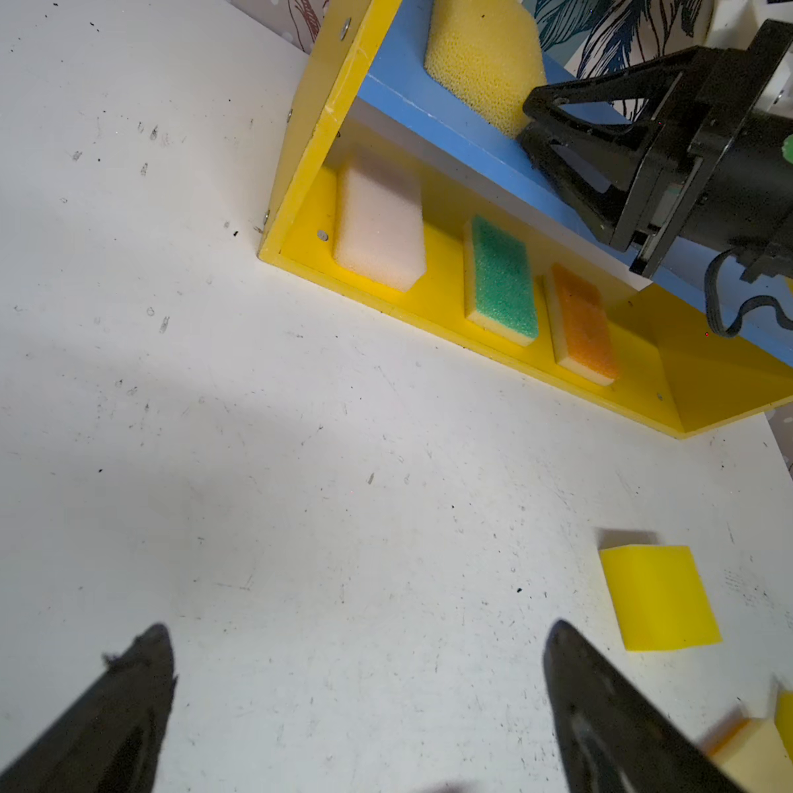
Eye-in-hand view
<question>Would the orange-topped sponge @ (577, 315) sit on the left once the photo is rotated through 180 degrees?</question>
<answer>yes</answer>
<question>Cropping in from just one edge, from which edge, top or bottom, would the orange-topped sponge @ (577, 315) survive longer than the yellow sponge @ (485, 61)?</question>
<answer>top</answer>
<question>If something struck the orange-topped sponge @ (577, 315) on its left as seen in the photo, would the orange-topped sponge @ (577, 315) move toward the edge or the middle of the frame?</question>
<answer>the edge</answer>
